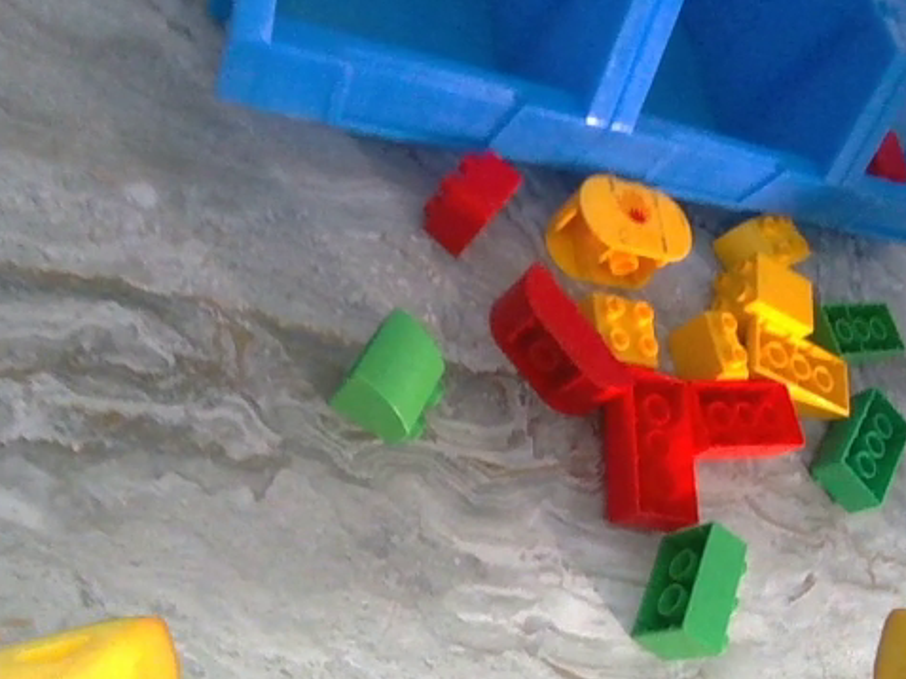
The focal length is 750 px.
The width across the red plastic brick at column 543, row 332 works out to 3.6 centimetres.
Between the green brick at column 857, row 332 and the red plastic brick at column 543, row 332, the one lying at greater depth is the green brick.
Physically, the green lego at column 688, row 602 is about 5.4 centimetres in length.
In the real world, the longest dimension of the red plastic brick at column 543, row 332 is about 5.9 centimetres.
